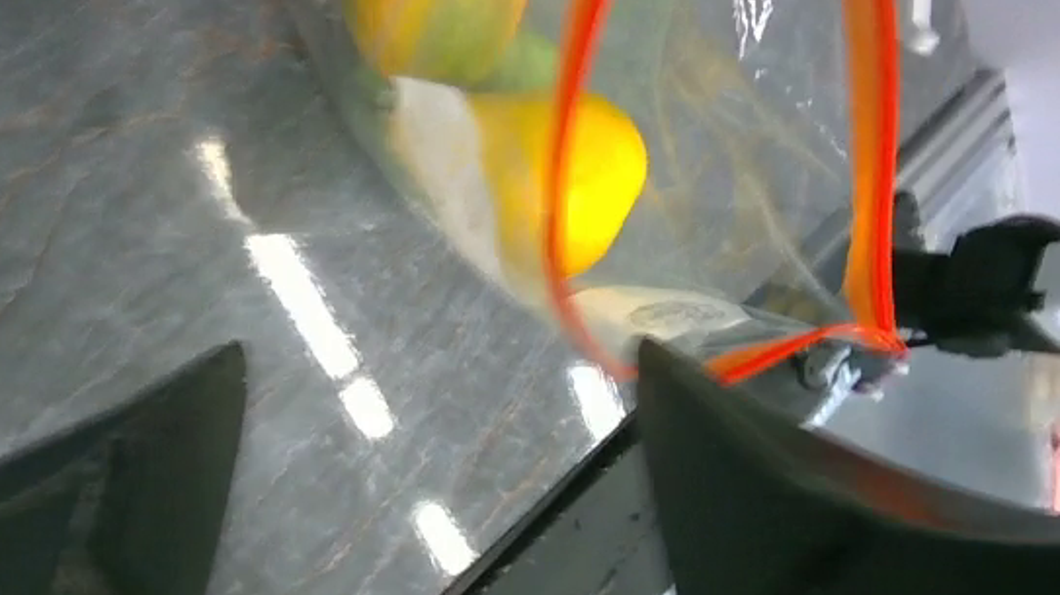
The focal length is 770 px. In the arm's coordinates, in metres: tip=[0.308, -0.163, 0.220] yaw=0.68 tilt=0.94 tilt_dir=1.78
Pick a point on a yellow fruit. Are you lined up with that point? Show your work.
Yellow fruit: at (606, 160)
Spot straight below the gripper: (179, 274)
Error right in the image ≈ 0.105 m
Error up in the image ≈ 0.045 m
Image right, in the arm's axes = (cos(yaw), sin(yaw)) = (cos(0.68), sin(0.68)) = (0.778, 0.629)
Image up, in the arm's axes = (-sin(yaw), cos(yaw)) = (-0.629, 0.778)
Move = error right × image right + error up × image up = 0.105 × (0.778, 0.629) + 0.045 × (-0.629, 0.778) = (0.053, 0.101) m
Goal = tip + move = (0.308, -0.163) + (0.053, 0.101) = (0.361, -0.062) m
Distance to move = √(0.053² + 0.101²) = 0.114 m
Lined up (within 0.02 m)? 0.114 ≥ 0.02, so no
